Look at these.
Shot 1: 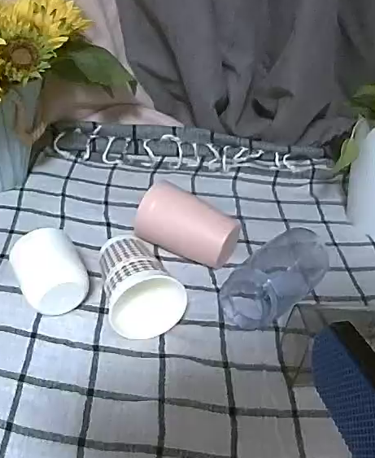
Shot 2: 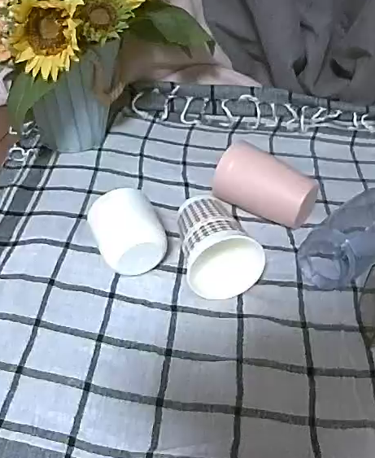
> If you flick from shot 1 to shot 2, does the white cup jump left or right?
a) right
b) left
a
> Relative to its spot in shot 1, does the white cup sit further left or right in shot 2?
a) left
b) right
b
